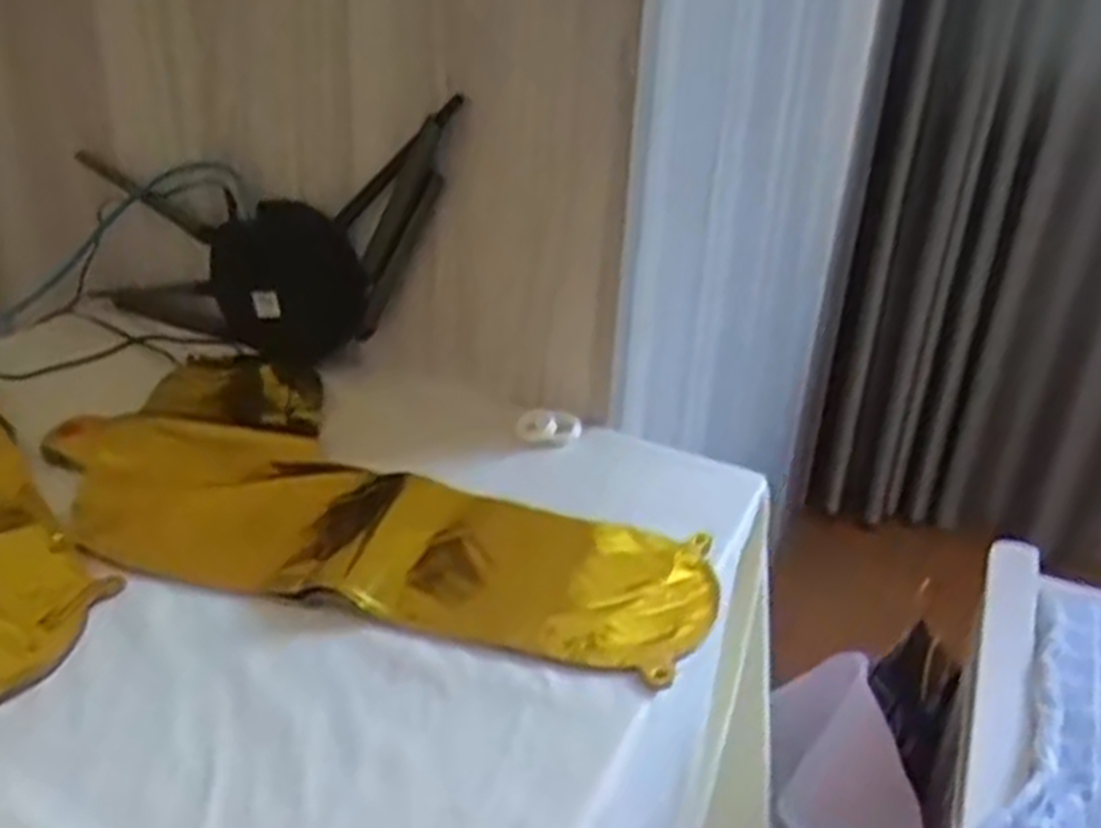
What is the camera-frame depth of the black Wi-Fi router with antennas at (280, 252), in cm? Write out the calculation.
Opposite edges: (94, 295), (442, 189)
True size parallel to the image plane ≈ 25.9 cm
Apparent size = √((442 - 94)² + (295 - 189)²) = 364 px
Focal length ≈ 1040 px
Depth = focal length · true size / apparent size = 1040 · 25.9 / 364 = 74.0 cm
